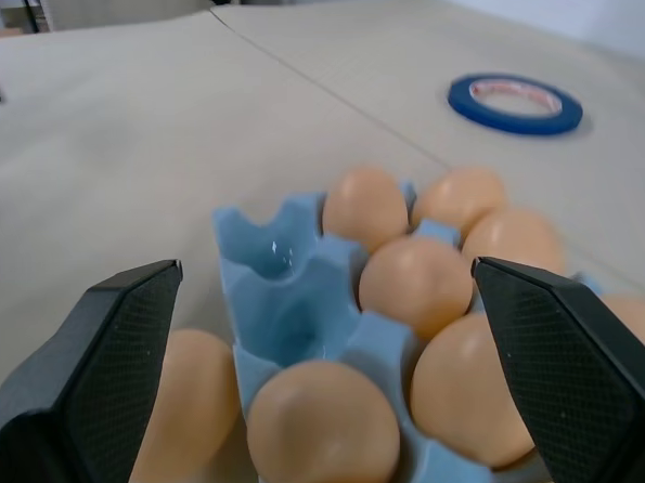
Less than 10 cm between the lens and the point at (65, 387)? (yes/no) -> Yes.
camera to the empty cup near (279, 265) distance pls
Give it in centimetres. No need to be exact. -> 21 cm.
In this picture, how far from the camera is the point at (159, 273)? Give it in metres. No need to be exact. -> 0.09 m.
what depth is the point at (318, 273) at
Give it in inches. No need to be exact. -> 7 in.
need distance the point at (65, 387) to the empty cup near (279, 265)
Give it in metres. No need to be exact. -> 0.15 m.
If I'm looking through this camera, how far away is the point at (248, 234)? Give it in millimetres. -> 201 mm.
